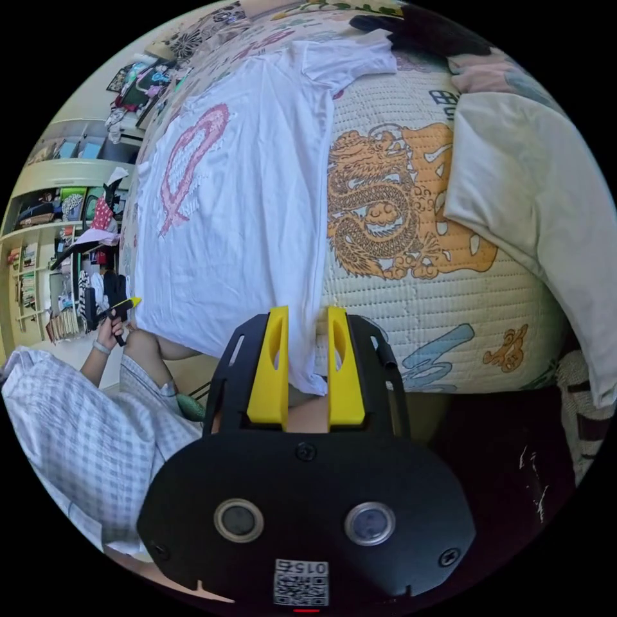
The distance from the camera to the spot at [364, 405] is 0.063 m.
Comparing the spot at [168, 310] and the spot at [370, 315], the smaller distance from the camera belongs to the spot at [370, 315].
From where the picture was taken, the spot at [421, 319] is about 0.153 m away.
Relative to the camera, the spot at [431, 371] sits at a depth of 0.166 m.
